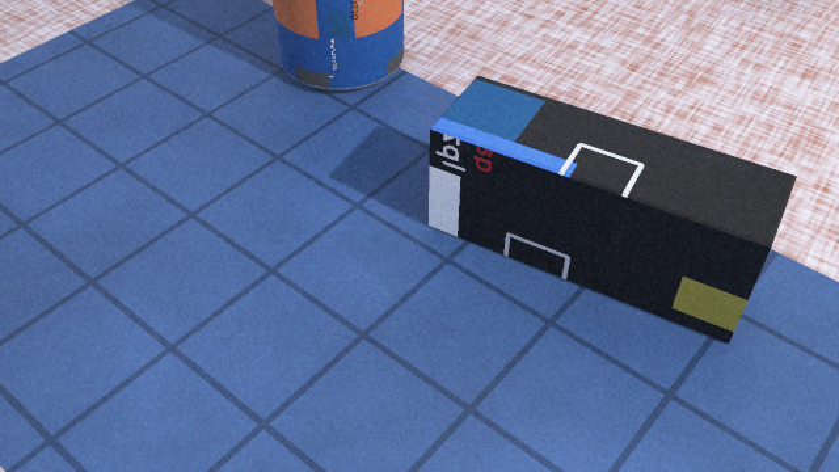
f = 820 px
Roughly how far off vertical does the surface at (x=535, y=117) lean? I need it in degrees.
90 deg

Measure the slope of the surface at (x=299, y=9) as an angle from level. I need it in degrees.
90 deg

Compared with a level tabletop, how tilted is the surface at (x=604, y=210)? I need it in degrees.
90 deg

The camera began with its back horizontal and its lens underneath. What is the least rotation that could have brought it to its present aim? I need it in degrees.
45 deg

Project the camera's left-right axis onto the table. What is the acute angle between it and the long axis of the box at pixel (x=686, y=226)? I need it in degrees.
29 deg

